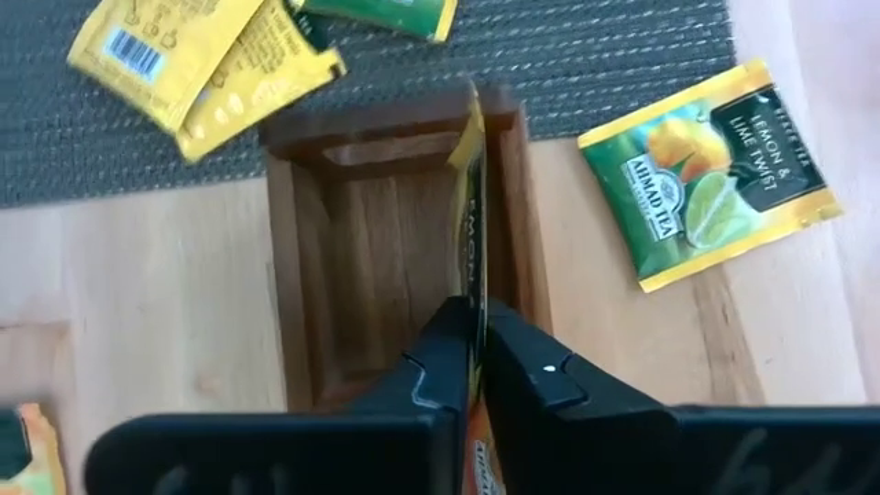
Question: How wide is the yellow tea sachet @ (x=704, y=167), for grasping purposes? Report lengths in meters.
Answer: 0.077 m or so.

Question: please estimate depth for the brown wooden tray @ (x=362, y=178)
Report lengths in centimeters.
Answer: 17.3 cm or so.

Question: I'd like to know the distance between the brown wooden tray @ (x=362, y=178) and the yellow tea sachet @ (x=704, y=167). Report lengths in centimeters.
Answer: approx 13.1 cm

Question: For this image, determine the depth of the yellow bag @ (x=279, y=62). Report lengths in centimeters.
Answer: That's 18.0 cm.

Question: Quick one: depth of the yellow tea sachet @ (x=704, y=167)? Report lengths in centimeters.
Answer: I'd estimate 16.9 cm.

